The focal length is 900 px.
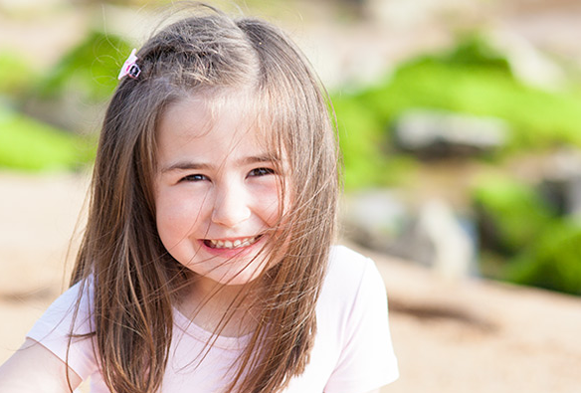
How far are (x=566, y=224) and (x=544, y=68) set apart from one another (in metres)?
3.99

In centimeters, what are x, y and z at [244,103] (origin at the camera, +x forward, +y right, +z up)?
(163, -8, 17)

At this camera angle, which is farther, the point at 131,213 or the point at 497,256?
the point at 497,256

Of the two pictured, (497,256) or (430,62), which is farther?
(430,62)

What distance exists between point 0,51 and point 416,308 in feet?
28.8

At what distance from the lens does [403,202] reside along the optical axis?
25.8 ft

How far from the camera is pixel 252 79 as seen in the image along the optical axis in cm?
166

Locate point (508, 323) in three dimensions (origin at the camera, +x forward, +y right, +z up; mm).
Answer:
(4326, 1035, -604)

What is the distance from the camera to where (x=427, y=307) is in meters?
4.53

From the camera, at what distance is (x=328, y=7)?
12.9m

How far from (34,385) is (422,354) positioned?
2490mm

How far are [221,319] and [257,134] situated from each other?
40cm

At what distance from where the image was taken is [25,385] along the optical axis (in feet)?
5.41

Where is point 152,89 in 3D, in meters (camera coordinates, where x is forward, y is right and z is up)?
(1.65, -0.26, 0.20)

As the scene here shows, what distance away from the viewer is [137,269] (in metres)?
1.73

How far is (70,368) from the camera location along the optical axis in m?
1.71

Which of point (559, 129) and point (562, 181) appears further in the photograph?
point (559, 129)

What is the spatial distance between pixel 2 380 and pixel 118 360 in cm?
22

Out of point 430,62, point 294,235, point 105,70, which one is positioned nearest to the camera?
point 294,235

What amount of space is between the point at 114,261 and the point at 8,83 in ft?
31.8

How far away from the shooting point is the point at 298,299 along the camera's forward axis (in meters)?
1.75

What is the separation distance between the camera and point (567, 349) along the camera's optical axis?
3.99 meters

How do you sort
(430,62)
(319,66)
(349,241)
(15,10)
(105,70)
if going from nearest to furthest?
(319,66)
(349,241)
(105,70)
(430,62)
(15,10)
